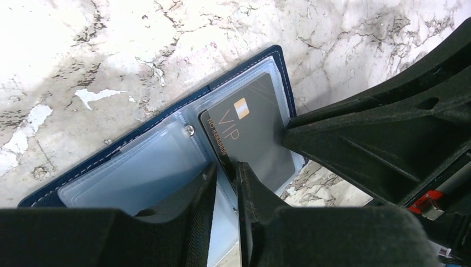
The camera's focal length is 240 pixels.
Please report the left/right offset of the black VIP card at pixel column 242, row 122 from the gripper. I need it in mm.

My estimate is 11mm to the right.

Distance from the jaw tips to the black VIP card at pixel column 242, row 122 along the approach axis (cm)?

Around 2.4cm to go.

